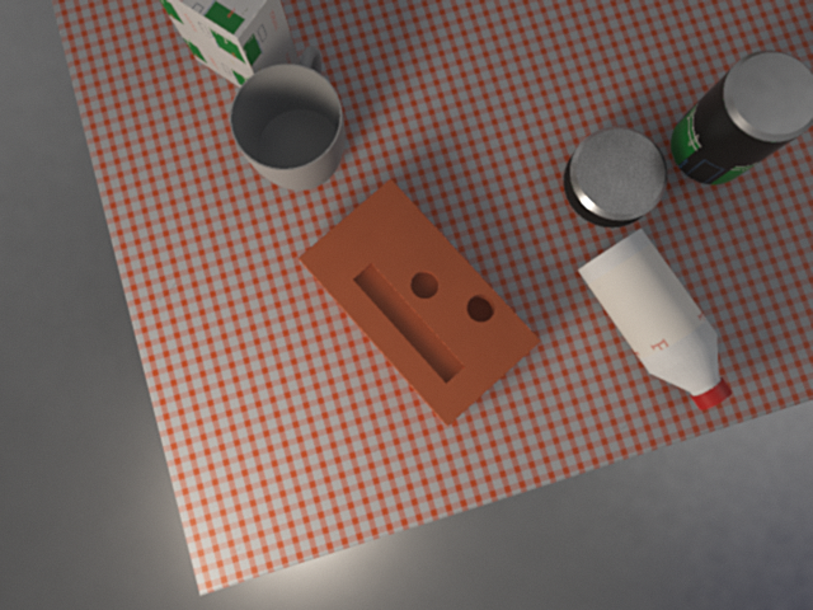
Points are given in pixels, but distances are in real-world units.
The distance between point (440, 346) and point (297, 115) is 10.0 inches.
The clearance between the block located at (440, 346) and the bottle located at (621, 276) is 2.5 inches.
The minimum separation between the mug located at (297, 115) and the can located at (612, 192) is 7.8 inches.
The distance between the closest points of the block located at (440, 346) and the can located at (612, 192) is 4.4 inches.
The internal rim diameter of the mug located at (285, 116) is 3.5 inches.
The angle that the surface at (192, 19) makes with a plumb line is 0 degrees.
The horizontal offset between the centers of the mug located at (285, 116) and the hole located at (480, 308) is 8.7 inches.
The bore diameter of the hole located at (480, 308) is 0.9 inches.
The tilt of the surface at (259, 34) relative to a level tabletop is 90 degrees.
